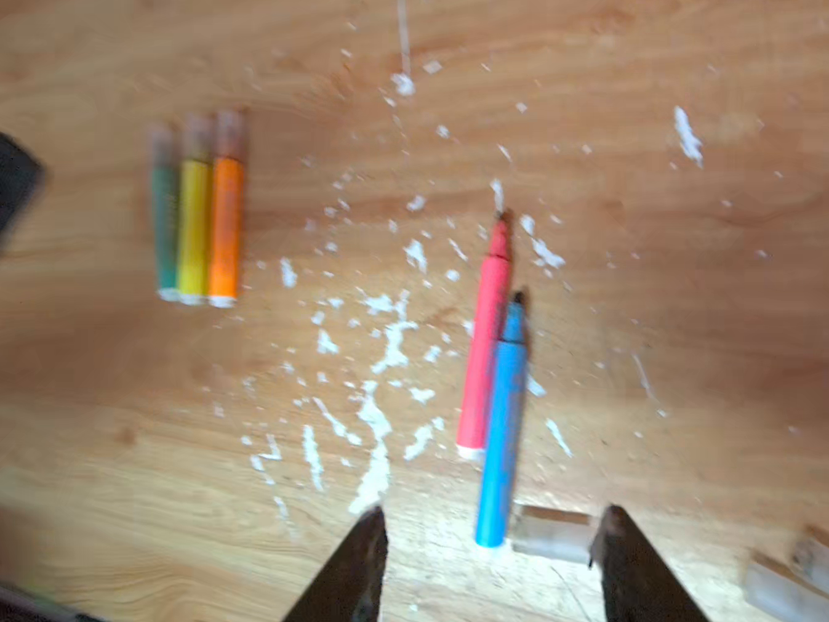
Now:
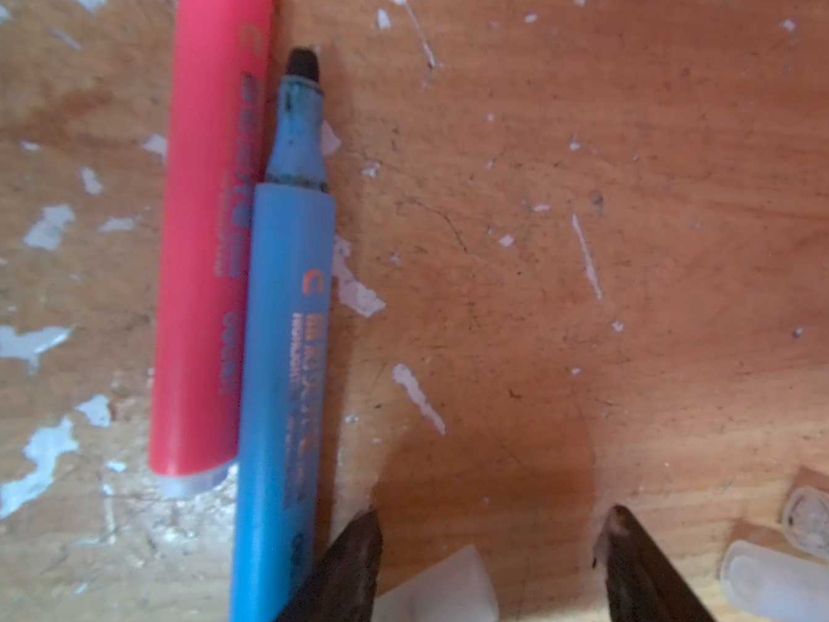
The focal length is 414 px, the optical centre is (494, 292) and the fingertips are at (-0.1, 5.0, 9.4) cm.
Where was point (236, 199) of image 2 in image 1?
[491, 347]
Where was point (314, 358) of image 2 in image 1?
[514, 410]
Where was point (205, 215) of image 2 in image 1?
[482, 353]
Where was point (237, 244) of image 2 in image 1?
[490, 363]
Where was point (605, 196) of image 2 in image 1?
[652, 345]
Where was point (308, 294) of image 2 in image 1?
[514, 383]
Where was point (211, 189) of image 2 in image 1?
[484, 345]
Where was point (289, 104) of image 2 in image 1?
[510, 312]
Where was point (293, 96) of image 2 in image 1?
[512, 309]
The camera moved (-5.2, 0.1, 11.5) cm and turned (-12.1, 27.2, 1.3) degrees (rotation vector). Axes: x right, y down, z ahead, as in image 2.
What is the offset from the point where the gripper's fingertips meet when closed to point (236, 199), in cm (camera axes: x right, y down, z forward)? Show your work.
Match in image 1: (491, 347)
Lens distortion: small, but non-square pixels can throw off triangulation
Estimated depth ≈ 8.0 cm
Right of the camera = (x − centre x) × depth ÷ focal length = (236 − 494) × 8.0 ÷ 414 = -5.0 cm
Down from the camera = (y − centre y) × depth ÷ focal length = (199 − 292) × 8.0 ÷ 414 = -1.8 cm
From the fingertips = (right, down, depth) − fingertips = (-5.0, -1.8, 8.0) − (-0.1, 5.0, 9.4) = (-4.9, -6.8, -1.4) cm
Would the fingertips close on that exact spot? no
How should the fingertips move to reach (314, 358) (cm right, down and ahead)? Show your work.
Match in image 1: (514, 410)
Lens distortion: small, but non-square pixels can throw off triangulation
Estimated depth ≈ 8.4 cm
Right of the camera = (x − centre x) × depth ÷ focal length = (314 − 494) × 8.4 ÷ 414 = -3.7 cm
Down from the camera = (y − centre y) × depth ÷ focal length = (358 − 292) × 8.4 ÷ 414 = 1.3 cm
From the fingertips = (right, down, depth) − fingertips = (-3.7, 1.3, 8.4) − (-0.1, 5.0, 9.4) = (-3.6, -3.7, -1.0) cm
Would the fingertips close on that exact spot? no
